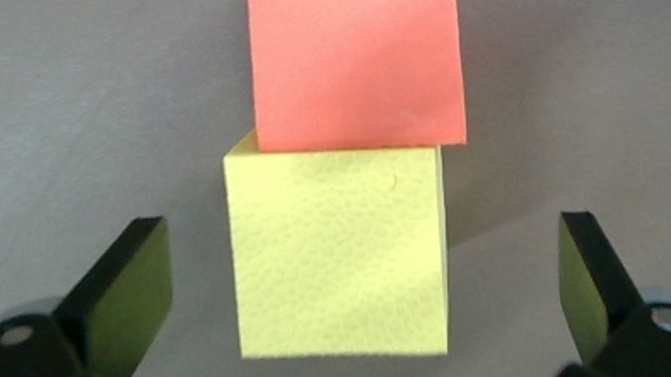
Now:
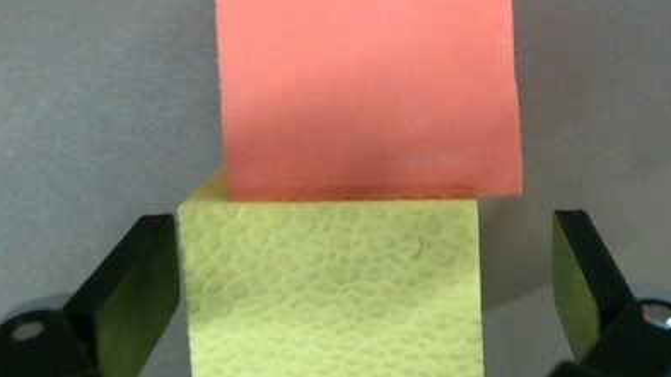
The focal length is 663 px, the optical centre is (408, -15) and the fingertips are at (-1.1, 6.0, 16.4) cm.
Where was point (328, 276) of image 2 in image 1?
[329, 203]
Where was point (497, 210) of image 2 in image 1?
[451, 153]
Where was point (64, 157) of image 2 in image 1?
[120, 133]
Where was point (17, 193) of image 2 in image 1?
[83, 161]
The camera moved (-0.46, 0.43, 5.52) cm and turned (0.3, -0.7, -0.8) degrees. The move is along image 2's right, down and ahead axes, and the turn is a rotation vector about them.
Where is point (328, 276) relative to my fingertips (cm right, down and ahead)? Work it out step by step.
Same point in image 1: (329, 203)
Lens distortion: small
Corrected for the turn = (329, 203) rotated by (-0.3, 0.7, 0.8) degrees = (334, 205)
Disparity in y = 205 − 276 = -71 px
Pixels from centre = 205 − (-15) = 220 px
Depth = (focal length × move down − pixels from centre × move ahead) ÷ disparity = (663 × 0.43 − 220 × 5.52) ÷ (-71) = (285.09 − 1214.4) ÷ (-71) = -929.31 ÷ (-71) = 13.1 cm
Right of the camera = (x − centre x) × depth ÷ focal length = (328 − 408) × 13.1 ÷ 663 = -1.6 cm
Down from the camera = (y − centre y) × depth ÷ focal length = (276 − (-15)) × 13.1 ÷ 663 = 5.7 cm
Offset = (right, down, depth) − fingertips = (-1.6, 5.7, 13.1) − (-1.1, 6.0, 16.4) = (-0.5, -0.3, -3.3) cm
Between the fingers? maybe
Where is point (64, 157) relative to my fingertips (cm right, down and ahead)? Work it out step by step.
Same point in image 1: (120, 133)
Lens distortion: small
Corrected for the turn = (120, 133) rotated by (-0.3, 0.7, 0.8) degrees = (127, 132)
Disparity in x = 127 − 64 = 63 px
Pixels from centre = 127 − 408 = -281 px
Depth = (focal length × move right − pixels from centre × move ahead) ÷ disparity = (663 × (-0.46) − (-281) × 5.52) ÷ 63 = (-304.98 − (-1551.12)) ÷ 63 = 1246.14 ÷ 63 = 19.8 cm
Right of the camera = (x − centre x) × depth ÷ focal length = (64 − 408) × 19.8 ÷ 663 = -10.3 cm
Down from the camera = (y − centre y) × depth ÷ focal length = (157 − (-15)) × 19.8 ÷ 663 = 5.1 cm
Offset = (right, down, depth) − fingertips = (-10.3, 5.1, 19.8) − (-1.1, 6.0, 16.4) = (-9.2, -0.9, 3.4) cm
Between the fingers? no
